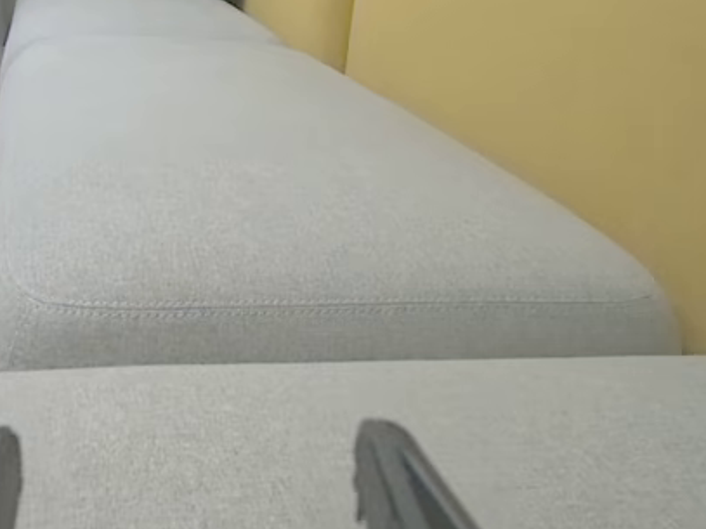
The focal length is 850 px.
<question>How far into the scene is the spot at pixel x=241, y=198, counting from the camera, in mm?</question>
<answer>706 millimetres</answer>
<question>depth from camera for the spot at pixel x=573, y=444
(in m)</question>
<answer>0.393 metres</answer>
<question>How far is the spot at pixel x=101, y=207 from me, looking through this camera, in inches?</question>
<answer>26.5 inches</answer>
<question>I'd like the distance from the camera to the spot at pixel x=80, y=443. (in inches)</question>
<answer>13.5 inches</answer>
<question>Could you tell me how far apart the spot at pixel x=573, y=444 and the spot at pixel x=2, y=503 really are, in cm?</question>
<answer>33.9 centimetres</answer>
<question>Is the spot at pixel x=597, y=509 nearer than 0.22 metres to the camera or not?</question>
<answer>No</answer>
